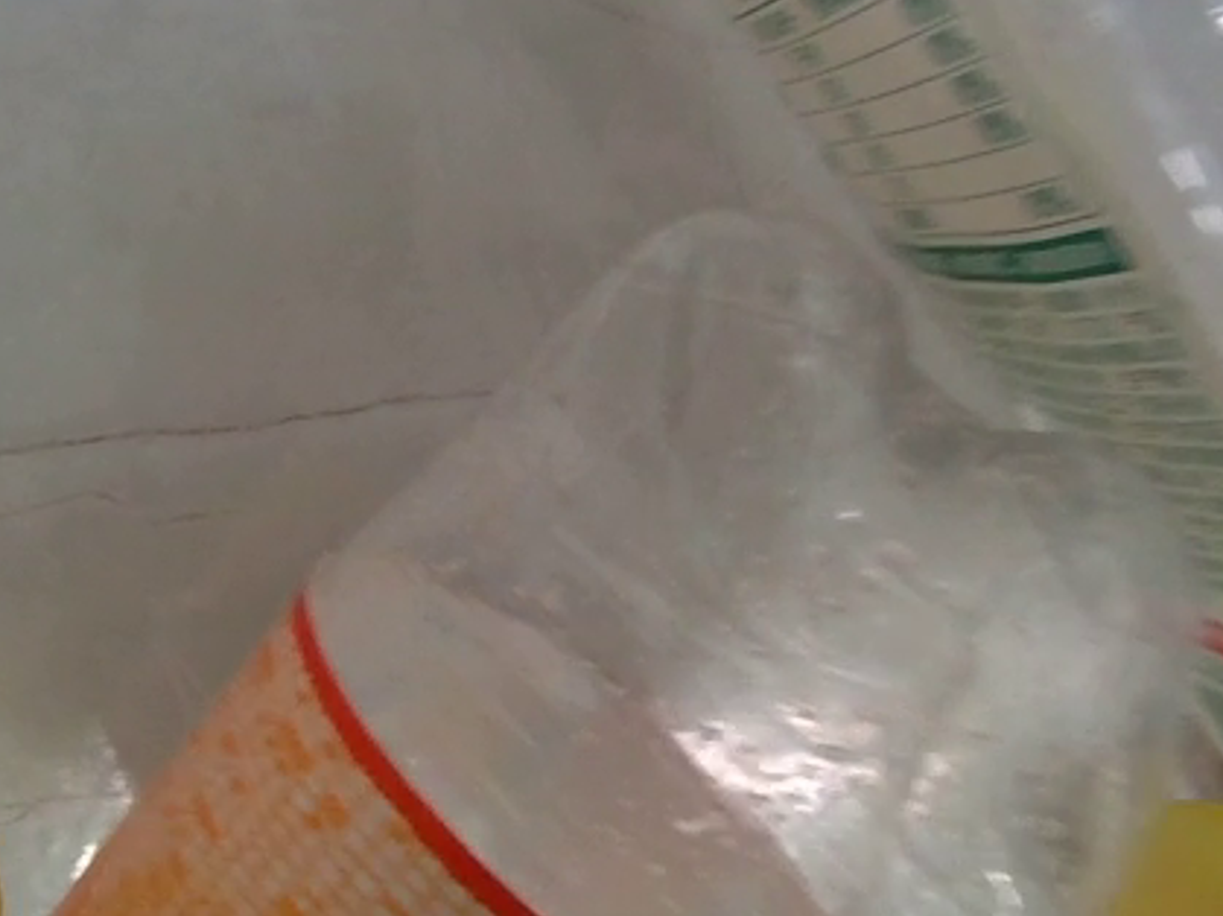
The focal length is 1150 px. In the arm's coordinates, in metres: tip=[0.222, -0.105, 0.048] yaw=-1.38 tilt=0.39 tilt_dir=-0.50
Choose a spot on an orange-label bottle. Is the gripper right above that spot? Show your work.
Orange-label bottle: at (418, 897)
Going straight down, the gripper lands at: (472, 710)
Error right in the image ≈ -0.013 m
Error up in the image ≈ 0.010 m (measured in the arm's xy plane; from this camera angle, the point appears below the landing spot)
Image right, in the arm's axes = (cos(yaw), sin(yaw)) = (cos(-1.38), sin(-1.38)) = (0.190, -0.982)
Image up, in the arm's axes = (-sin(yaw), cos(yaw)) = (0.982, 0.190)
Move = error right * image right + error up * image up = -0.013 * (0.190, -0.982) + 0.010 * (0.982, 0.190) = (0.007, 0.015) m
New position = tip + move = (0.222, -0.105) + (0.007, 0.015) = (0.229, -0.090) m
Distance to move = sqrt(0.007^2 + 0.015^2) = 0.017 m
Lined up (within 0.02 m)? 0.017 < 0.02, so yes
